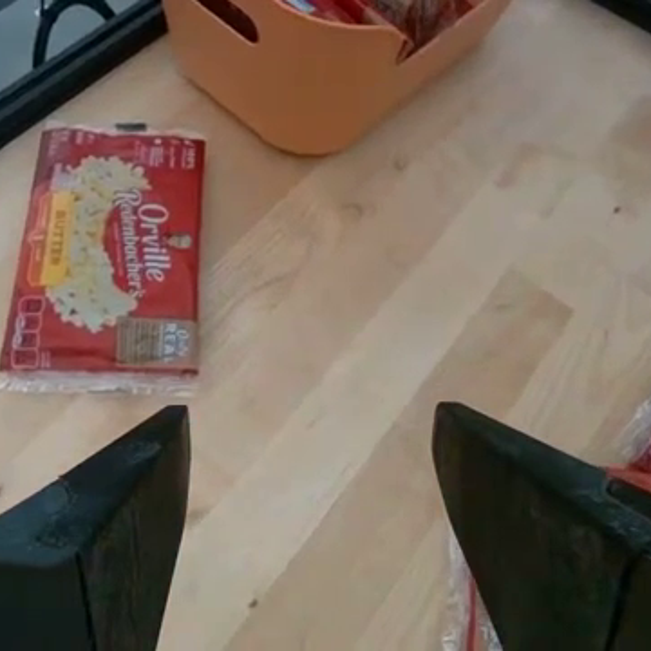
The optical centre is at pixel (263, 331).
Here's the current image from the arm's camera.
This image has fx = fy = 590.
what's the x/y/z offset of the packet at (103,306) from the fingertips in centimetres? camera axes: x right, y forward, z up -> (-9.8, 21.3, 3.3)
